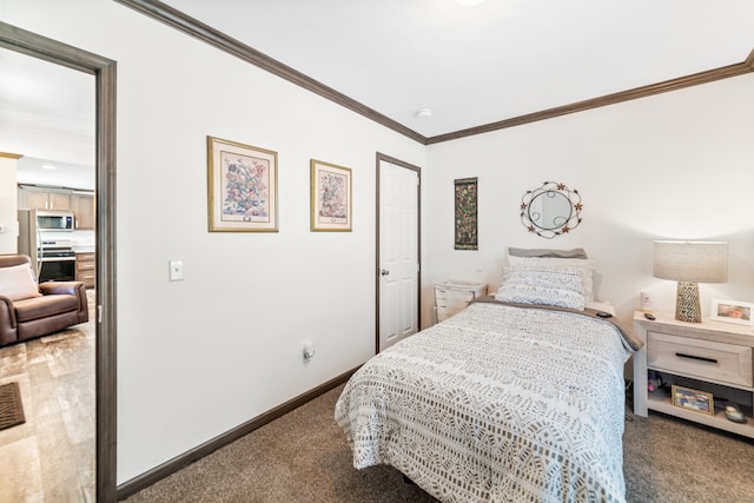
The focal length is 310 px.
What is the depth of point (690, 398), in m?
2.102
